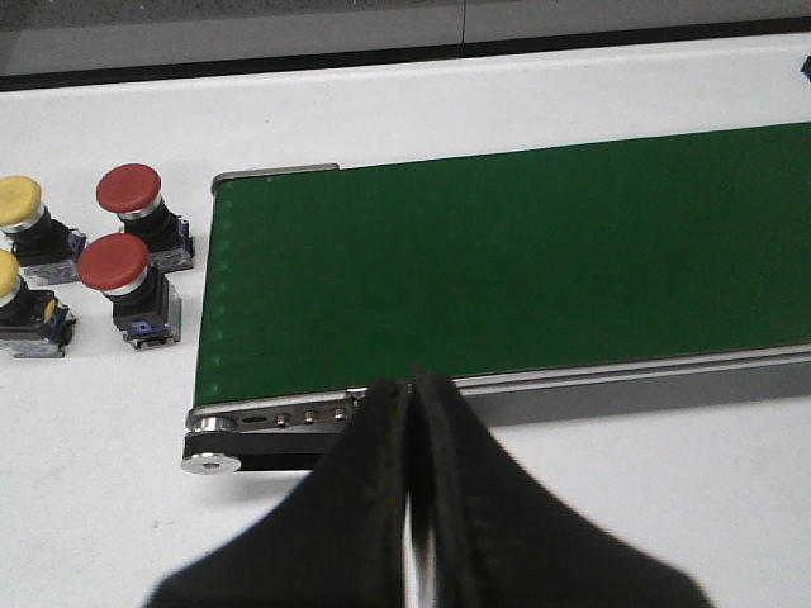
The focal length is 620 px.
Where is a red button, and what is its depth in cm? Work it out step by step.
Position in the image: (128, 189)
Edge pixels: (96, 188), (159, 188)
Apparent size = 159 - 96 = 63 px
True size ~ 3.7 cm
Depth = focal length * true size / apparent size = 620 * 3.7 / 63 = 36.4 cm
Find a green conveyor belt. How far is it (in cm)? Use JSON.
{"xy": [654, 247], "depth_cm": 34.9}
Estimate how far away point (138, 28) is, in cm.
51.2
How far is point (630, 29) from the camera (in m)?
0.558
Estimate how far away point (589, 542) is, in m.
0.061
